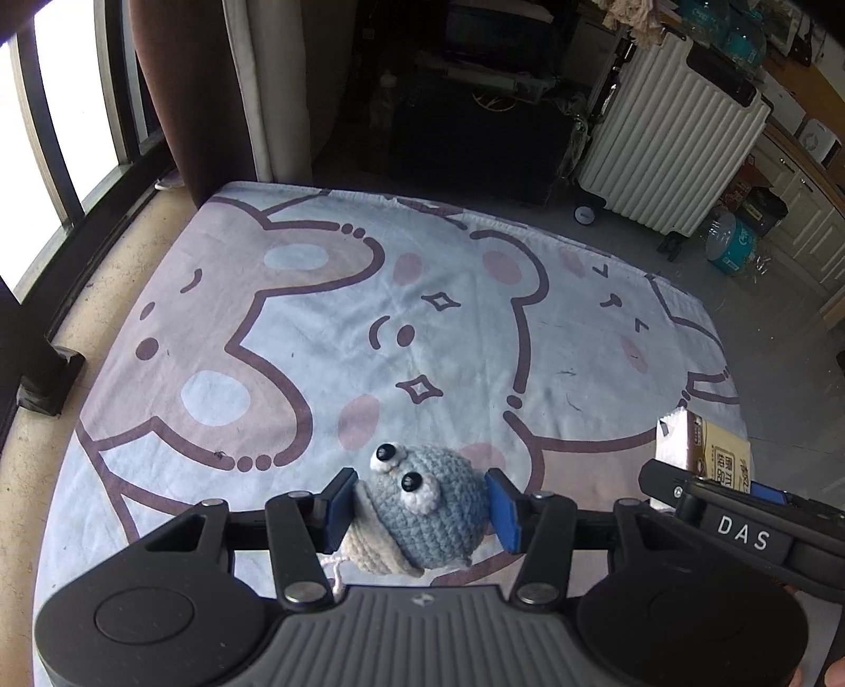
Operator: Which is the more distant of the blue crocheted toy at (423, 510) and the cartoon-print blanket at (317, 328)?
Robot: The more distant is the cartoon-print blanket.
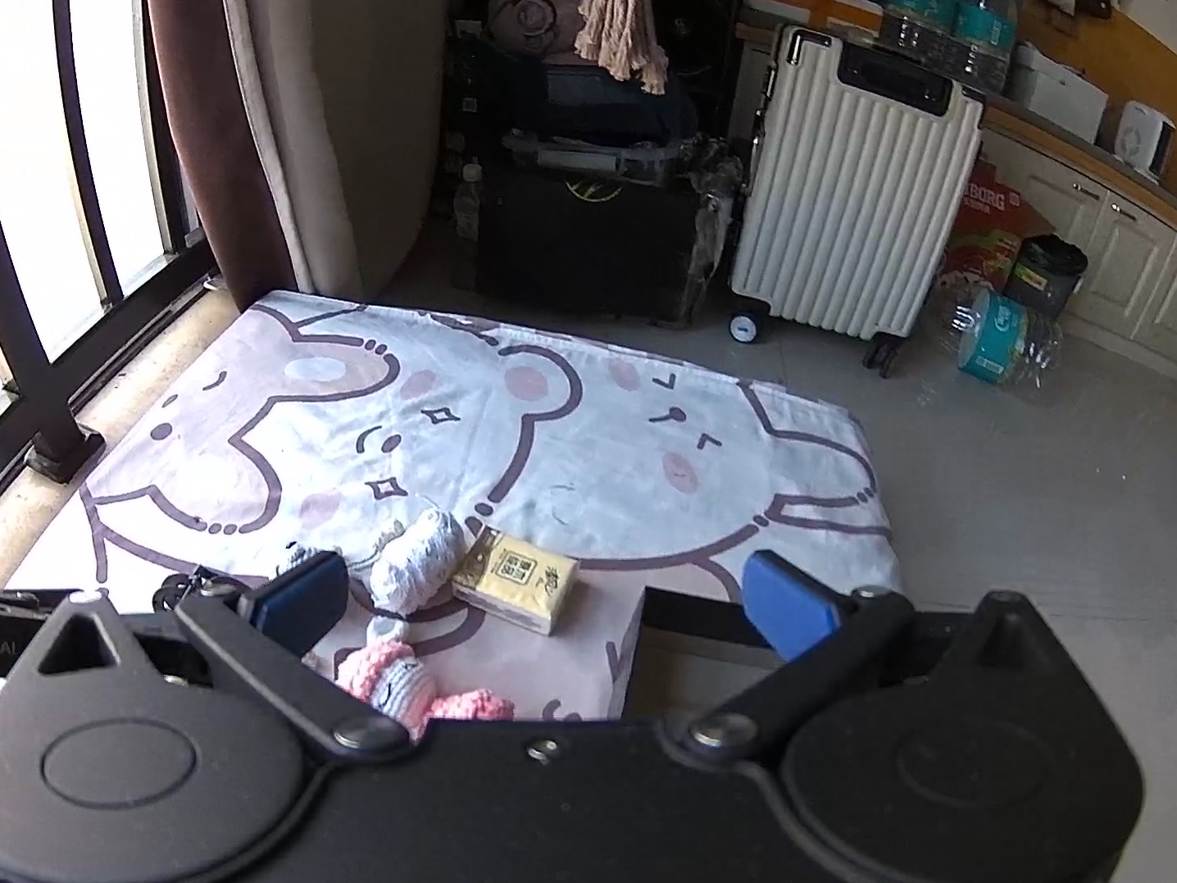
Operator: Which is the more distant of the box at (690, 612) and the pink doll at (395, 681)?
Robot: The more distant is the box.
